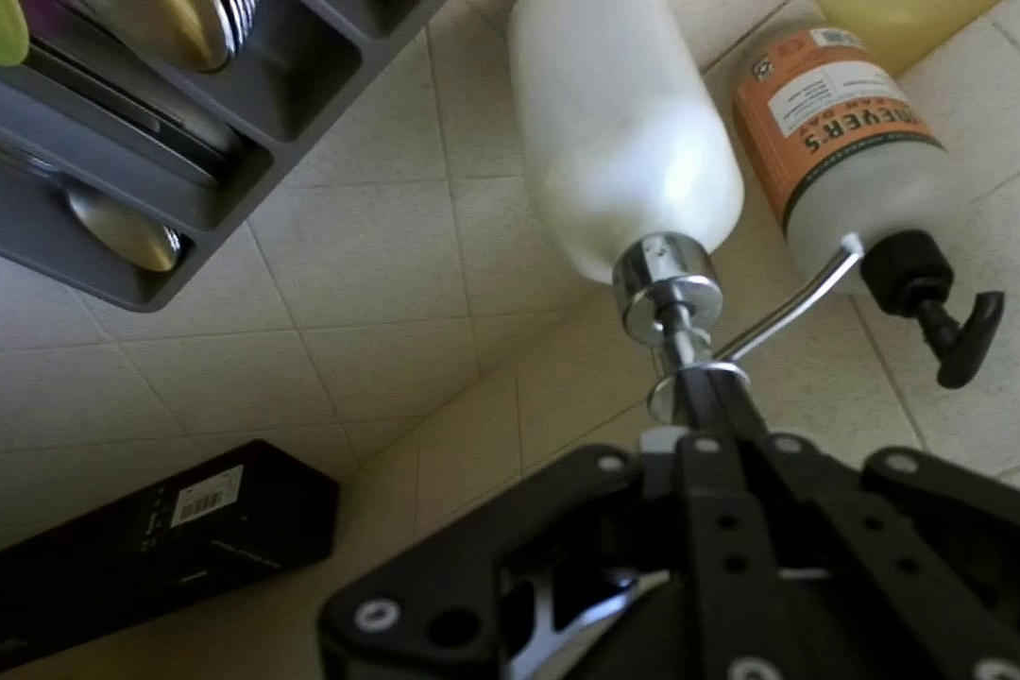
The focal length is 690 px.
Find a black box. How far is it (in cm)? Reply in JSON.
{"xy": [157, 558], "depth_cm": 49.9}
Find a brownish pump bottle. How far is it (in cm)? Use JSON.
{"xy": [841, 124], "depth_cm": 26.2}
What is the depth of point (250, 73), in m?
0.283
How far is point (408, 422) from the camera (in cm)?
52.1
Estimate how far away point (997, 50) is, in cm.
31.0
